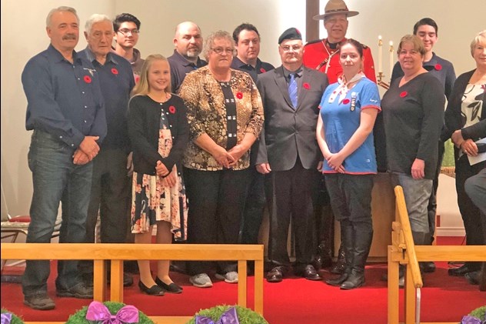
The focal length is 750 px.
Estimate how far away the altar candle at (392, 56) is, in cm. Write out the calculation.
Edges: (390, 40), (390, 75)
Physical size ~ 25.4 cm
Size in pixels = 75 - 40 = 35 px
Depth = focal length * physical size / size in pixels = 750 * 25.4 / 35 = 544.3 cm
